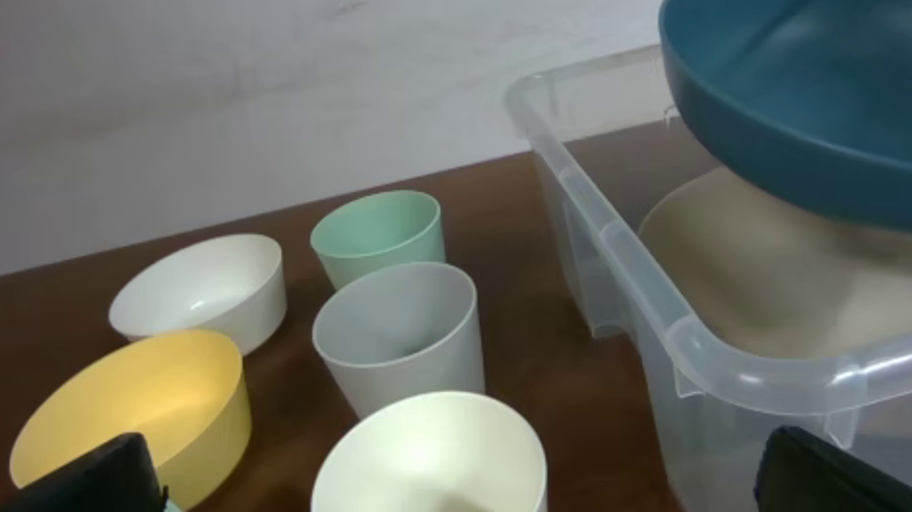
depth of the teal cup located at x=379, y=231	39.9 cm
end effector lateral offset to the teal cup located at x=379, y=231	left: 5.5 cm
